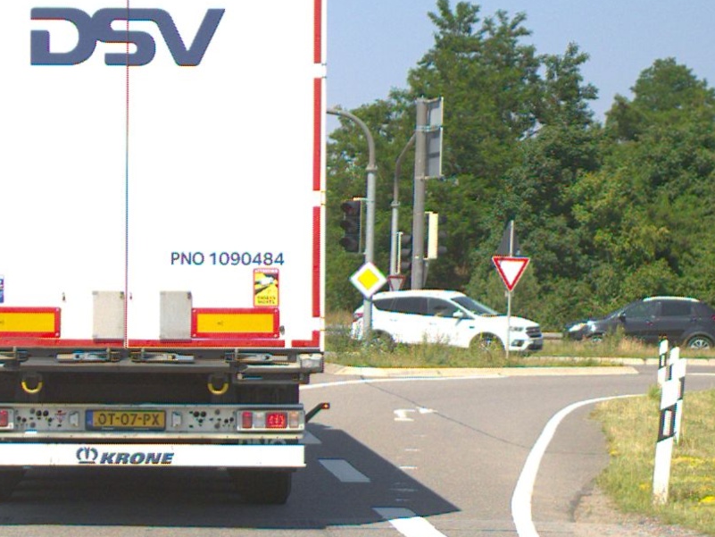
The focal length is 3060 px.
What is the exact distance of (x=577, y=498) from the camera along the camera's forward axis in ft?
78.9

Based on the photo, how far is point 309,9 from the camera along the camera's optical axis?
19.4 m

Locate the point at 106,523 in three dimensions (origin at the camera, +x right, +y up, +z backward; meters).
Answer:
(-1.64, -1.66, -19.95)

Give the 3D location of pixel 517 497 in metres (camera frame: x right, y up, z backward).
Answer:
(1.24, -1.76, -23.75)

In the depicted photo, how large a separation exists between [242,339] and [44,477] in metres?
4.49

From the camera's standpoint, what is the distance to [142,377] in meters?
22.8

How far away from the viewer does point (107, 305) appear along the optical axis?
1971 cm

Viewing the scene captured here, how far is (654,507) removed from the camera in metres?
23.0

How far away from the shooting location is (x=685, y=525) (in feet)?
68.5

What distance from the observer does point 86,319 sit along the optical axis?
19.5 meters

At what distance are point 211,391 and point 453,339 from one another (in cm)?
4242

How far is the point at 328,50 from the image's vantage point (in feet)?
63.8

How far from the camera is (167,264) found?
19677 millimetres

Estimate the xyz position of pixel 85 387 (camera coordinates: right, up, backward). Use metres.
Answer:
(-1.90, -0.82, -21.31)
